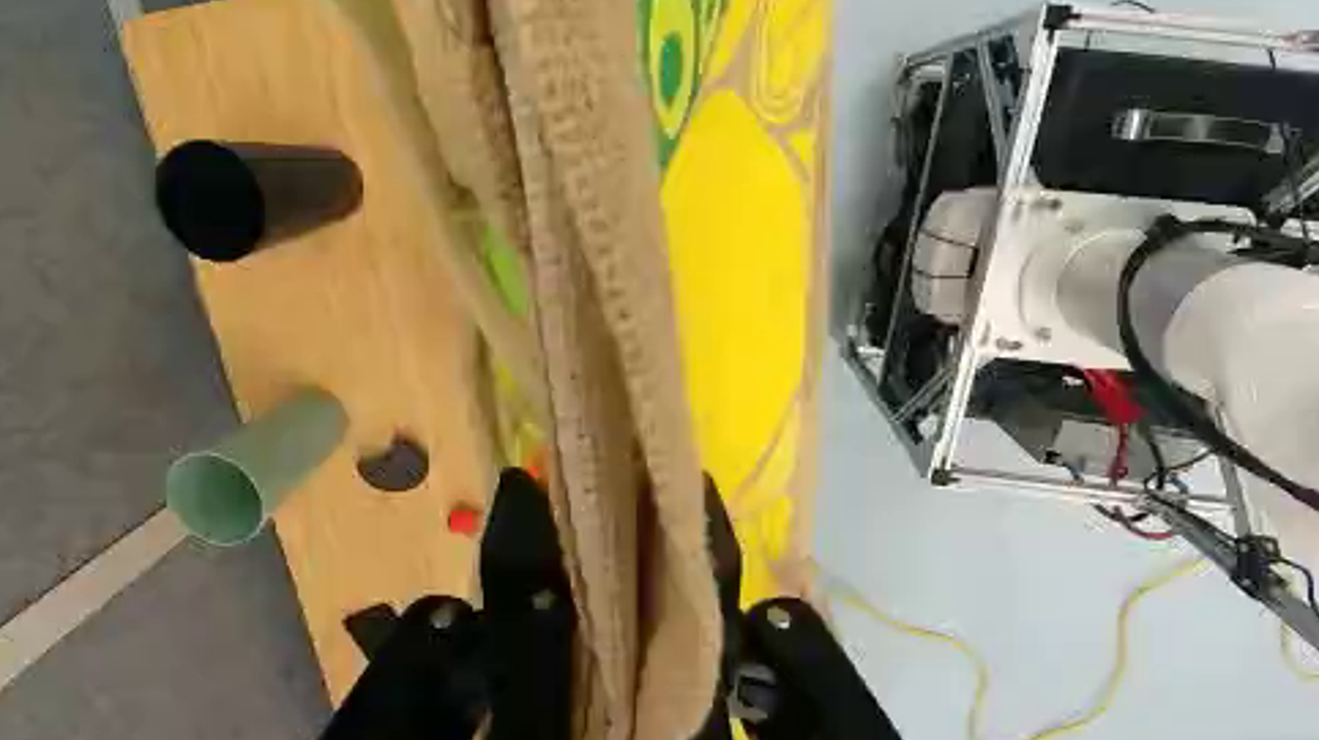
Input: Say someone nudges the dark cup seen at column 233, row 197 straight away from the middle of the picture. Would it slide left or right?
Output: Left
Input: Sliding a ruler held flat across the picture from its top edge downward, which of the green cup seen at column 228, row 490 or the dark cup seen at column 233, row 197 does the ruler reach first?
Output: The dark cup
Input: Treating the picture as a map oriented with north at the top, which is further south: the green cup seen at column 228, row 490 or the dark cup seen at column 233, row 197?
Output: The green cup
